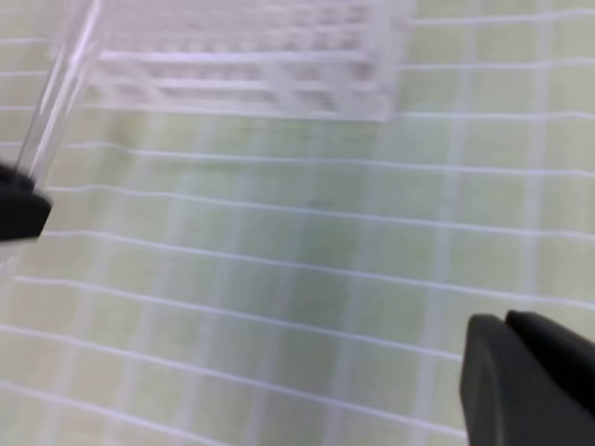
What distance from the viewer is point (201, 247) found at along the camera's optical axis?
39.7 cm

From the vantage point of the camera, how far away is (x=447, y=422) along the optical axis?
0.995 feet

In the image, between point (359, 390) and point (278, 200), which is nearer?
point (359, 390)

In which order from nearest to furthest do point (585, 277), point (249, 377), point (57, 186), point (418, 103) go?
point (585, 277) < point (249, 377) < point (418, 103) < point (57, 186)

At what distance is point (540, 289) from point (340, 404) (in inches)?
5.05

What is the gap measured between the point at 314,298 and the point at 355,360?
0.047 metres

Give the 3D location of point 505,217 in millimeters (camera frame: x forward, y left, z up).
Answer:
(335, -128, 13)

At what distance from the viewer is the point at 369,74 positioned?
356 millimetres

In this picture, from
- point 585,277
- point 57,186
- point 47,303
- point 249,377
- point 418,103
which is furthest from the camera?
point 57,186

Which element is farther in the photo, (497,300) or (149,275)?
(149,275)

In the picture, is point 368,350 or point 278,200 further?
point 278,200

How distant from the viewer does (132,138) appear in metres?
0.458

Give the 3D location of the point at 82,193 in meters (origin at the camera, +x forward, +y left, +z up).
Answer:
(0.452, 0.163, 0.036)

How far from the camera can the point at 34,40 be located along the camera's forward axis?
548 mm

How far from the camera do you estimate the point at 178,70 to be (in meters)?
0.407

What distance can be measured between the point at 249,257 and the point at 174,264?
5.7cm

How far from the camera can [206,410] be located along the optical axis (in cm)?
34.9

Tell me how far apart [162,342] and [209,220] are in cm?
9.0

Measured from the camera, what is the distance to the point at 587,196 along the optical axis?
325 mm

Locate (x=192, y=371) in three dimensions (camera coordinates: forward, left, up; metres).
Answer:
(0.362, 0.060, -0.084)

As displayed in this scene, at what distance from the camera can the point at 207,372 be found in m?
0.359

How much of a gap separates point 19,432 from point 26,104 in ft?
0.951

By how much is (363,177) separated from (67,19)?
0.351 meters
